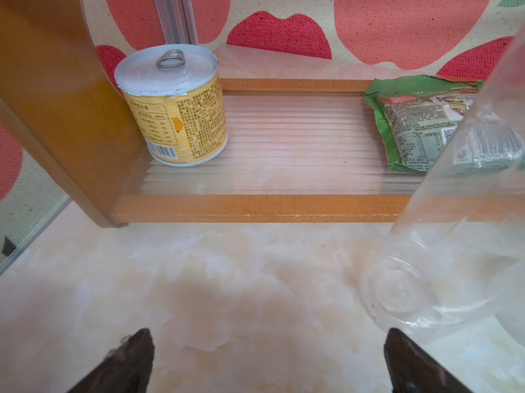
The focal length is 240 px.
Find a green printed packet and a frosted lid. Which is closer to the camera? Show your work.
Green printed packet: at (420, 106), depth ≈ 22.0 cm
Frosted lid: at (186, 67), depth ≈ 17.8 cm
Comparison: 17.8 < 22.0
Closer: frosted lid
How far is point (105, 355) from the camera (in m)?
0.137
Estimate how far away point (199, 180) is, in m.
0.209
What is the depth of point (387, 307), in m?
0.155
